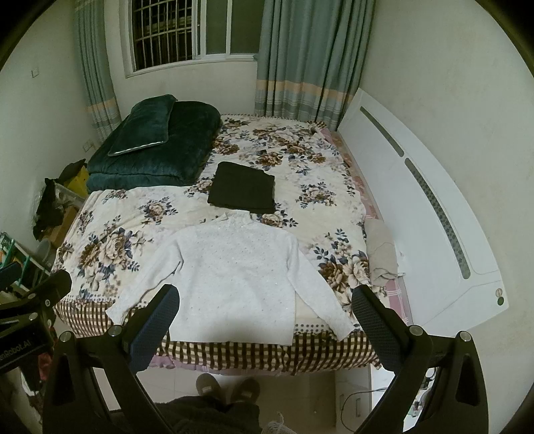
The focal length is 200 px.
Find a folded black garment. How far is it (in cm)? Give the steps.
Position in the image: (243, 186)
Edges: (212, 182), (274, 195)
Span in the image = √((274 - 212)² + (195 - 182)²) = 63 px
Actual span ≈ 30.3 cm
Distance from the camera = focal length · actual span / span in the image = 200 · 30.3 / 63 = 96.2 cm
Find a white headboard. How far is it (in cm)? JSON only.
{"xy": [417, 186], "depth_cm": 76.4}
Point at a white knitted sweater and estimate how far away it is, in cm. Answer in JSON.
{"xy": [233, 273], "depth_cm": 74.6}
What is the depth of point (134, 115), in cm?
100.9
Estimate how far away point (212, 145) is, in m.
1.200
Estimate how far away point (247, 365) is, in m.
0.573
